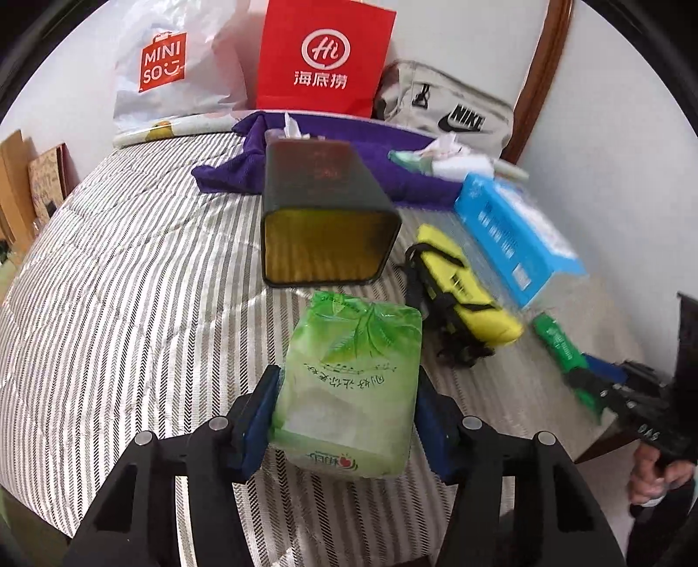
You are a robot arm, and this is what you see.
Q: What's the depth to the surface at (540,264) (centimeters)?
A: The depth is 18.1cm.
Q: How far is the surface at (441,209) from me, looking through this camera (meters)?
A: Depth: 0.291m.
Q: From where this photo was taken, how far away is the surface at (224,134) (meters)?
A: About 0.338m from the camera.
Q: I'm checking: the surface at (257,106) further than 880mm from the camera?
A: No
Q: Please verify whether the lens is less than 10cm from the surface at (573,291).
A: No
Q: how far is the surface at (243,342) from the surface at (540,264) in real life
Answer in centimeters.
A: Estimated: 23.3cm.
